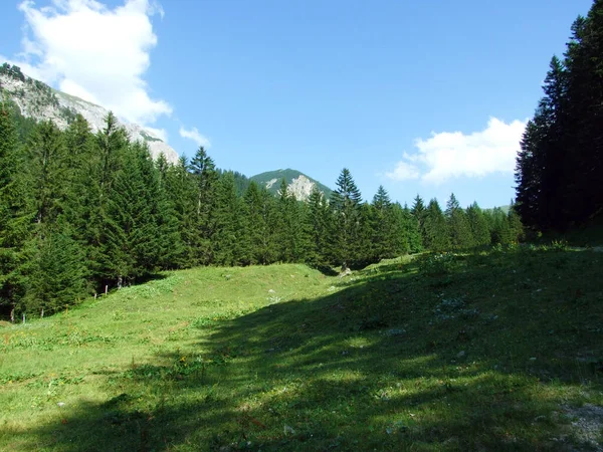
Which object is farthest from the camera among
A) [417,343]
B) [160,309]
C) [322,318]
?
[160,309]

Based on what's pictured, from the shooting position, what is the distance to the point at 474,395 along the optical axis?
22.8ft

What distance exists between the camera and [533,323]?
34.5 feet

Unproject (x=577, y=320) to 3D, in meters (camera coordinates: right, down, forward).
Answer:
(7.70, 2.65, 10.05)

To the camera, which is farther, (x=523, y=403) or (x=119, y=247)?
(x=119, y=247)

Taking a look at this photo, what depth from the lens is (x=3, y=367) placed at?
1495cm

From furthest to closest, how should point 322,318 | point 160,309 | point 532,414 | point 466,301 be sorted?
point 160,309
point 322,318
point 466,301
point 532,414

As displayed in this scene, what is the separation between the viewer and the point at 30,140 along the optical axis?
51.9m

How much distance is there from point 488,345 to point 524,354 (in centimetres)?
129

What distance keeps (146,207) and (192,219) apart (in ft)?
49.3

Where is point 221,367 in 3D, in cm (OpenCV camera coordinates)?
(-299, 529, 1350)

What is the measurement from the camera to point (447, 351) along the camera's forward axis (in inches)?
410

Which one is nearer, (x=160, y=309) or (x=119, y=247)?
(x=160, y=309)

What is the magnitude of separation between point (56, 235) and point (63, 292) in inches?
256

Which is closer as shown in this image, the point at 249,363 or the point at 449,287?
the point at 249,363

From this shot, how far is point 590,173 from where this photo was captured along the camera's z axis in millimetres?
32125

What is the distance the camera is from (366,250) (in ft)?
244

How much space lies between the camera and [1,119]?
1246 inches

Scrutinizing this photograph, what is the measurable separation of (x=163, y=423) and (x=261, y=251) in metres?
66.8

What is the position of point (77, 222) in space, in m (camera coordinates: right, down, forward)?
(-29.03, -0.46, 46.75)

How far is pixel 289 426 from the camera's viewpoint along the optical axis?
7.16 metres

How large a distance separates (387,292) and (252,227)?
195 ft

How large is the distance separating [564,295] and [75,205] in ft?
174
